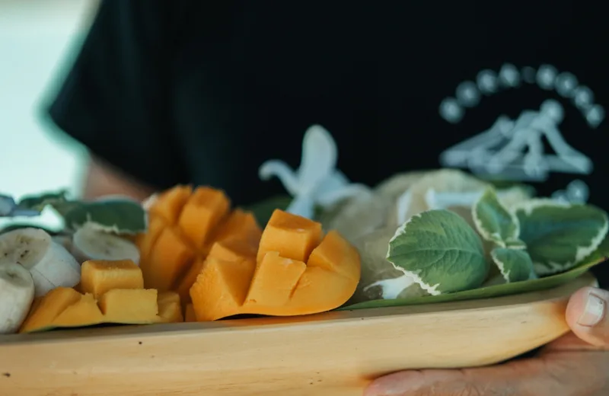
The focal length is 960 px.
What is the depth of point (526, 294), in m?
0.54
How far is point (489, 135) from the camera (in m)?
0.79
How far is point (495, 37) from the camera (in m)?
0.80
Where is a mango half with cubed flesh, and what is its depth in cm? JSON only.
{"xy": [277, 273], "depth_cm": 49.5}
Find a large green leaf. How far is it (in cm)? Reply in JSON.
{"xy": [439, 252], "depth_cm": 52.2}
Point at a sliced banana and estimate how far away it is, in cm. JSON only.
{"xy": [102, 246], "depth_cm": 53.6}
